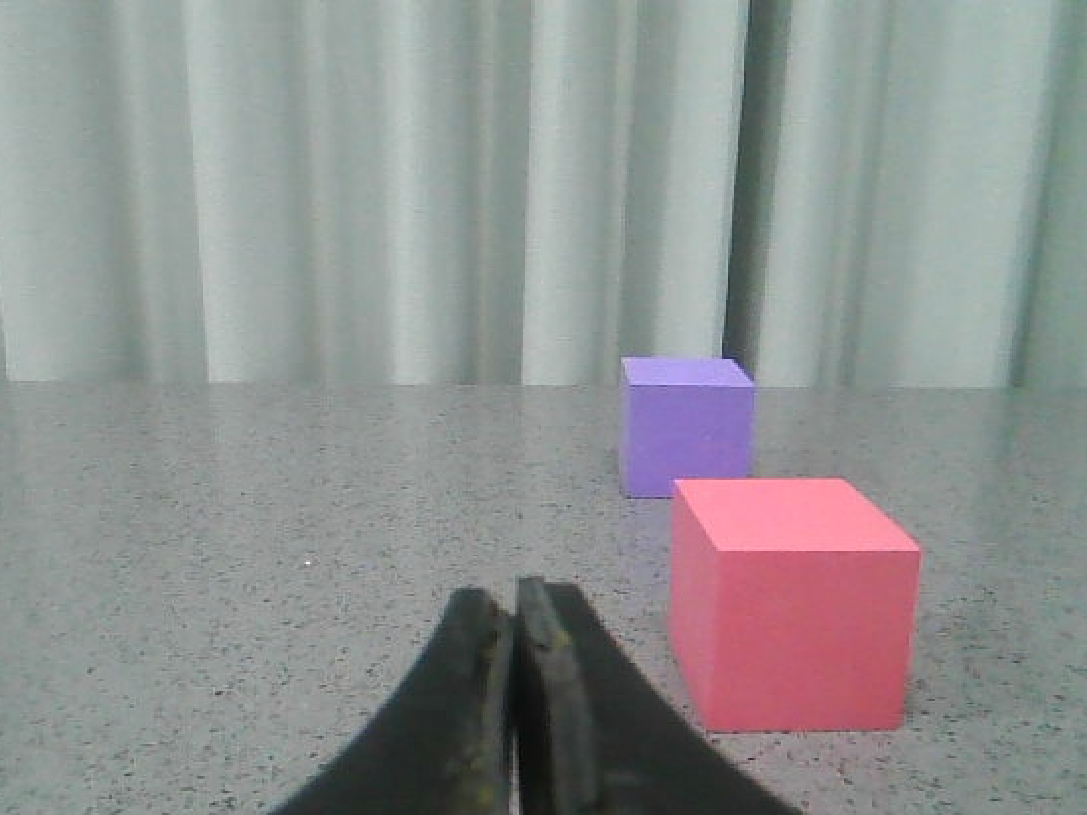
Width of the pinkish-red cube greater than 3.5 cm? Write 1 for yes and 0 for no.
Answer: 1
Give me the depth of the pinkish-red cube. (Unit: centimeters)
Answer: Around 28.5 cm.
